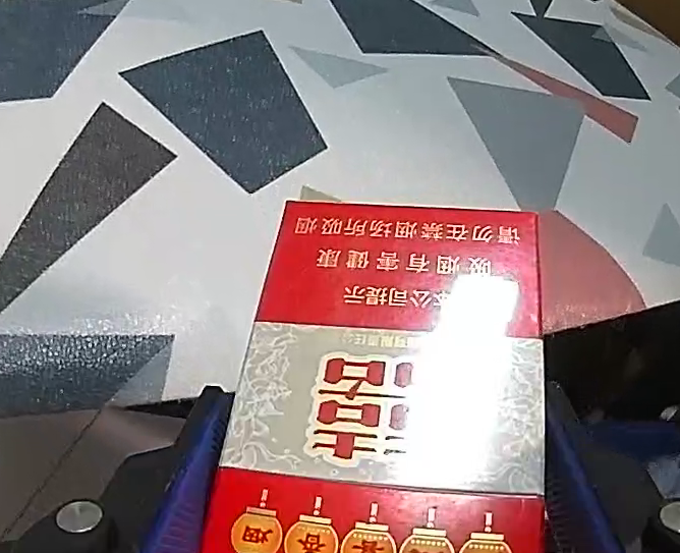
* **farther one between pixel (520, 119) and pixel (147, 221):** pixel (520, 119)
* **farther from lens, pixel (192, 524) or pixel (272, 210):** pixel (272, 210)
* **pixel (531, 509) camera depth (mm):** 95
* **pixel (364, 325) camera range (mm):** 120
* **depth of pixel (550, 244) (mm):** 313
* **point-to-point distance pixel (550, 244)–pixel (147, 221) (mm):** 200
